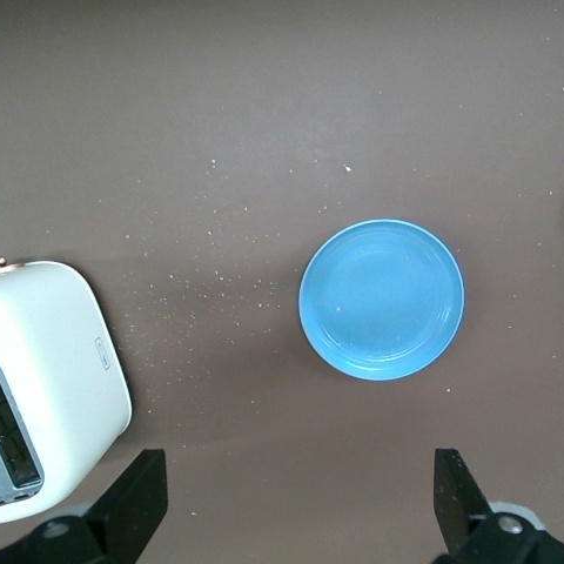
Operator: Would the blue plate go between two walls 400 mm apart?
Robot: yes
